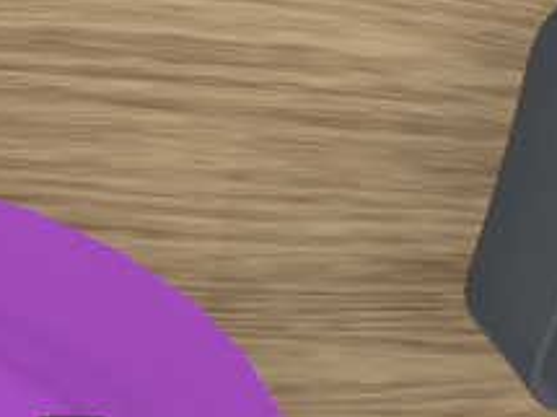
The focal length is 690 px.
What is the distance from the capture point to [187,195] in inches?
6.15

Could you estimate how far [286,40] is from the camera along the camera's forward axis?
0.147 metres

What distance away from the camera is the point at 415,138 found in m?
0.166

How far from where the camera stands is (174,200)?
0.512ft

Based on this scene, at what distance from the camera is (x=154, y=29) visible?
5.46 inches

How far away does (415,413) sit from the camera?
0.206 m
